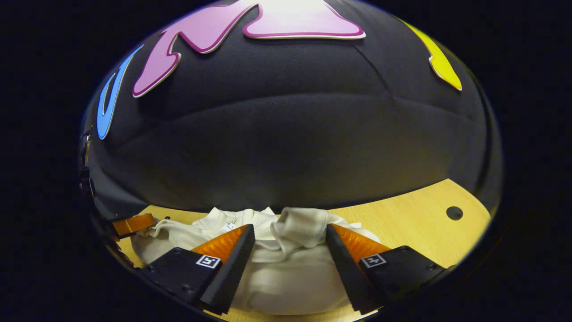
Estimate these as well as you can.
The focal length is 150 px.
How far does the camera sit from point 322,80 (inches)?
Answer: 5.3 inches
How far does the camera sit from the small tag seen at 230,226 (inches)?
Answer: 9.6 inches
How far does the camera sit from point 327,207 (inches)?
Answer: 10.5 inches
How far does the camera sit from point 366,225 (inches)?
Answer: 8.0 inches
How far does the camera sit from point 374,92 (inches)?
Answer: 5.4 inches
How far does the camera sit from point 179,142 (inches)?
Answer: 7.0 inches
distance from camera to point 292,205 (inches)?
Answer: 10.3 inches
How far does point 357,98 lie from the point of view of this shot (inches)?
Answer: 5.6 inches
